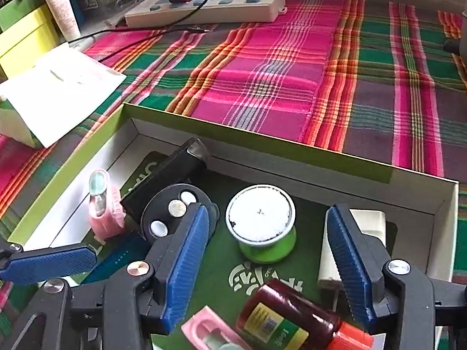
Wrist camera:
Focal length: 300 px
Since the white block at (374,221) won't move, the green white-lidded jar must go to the right in the image to meet it.
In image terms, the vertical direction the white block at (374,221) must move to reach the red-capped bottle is down.
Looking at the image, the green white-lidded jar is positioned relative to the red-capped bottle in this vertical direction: up.
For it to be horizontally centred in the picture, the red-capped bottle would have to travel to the left.
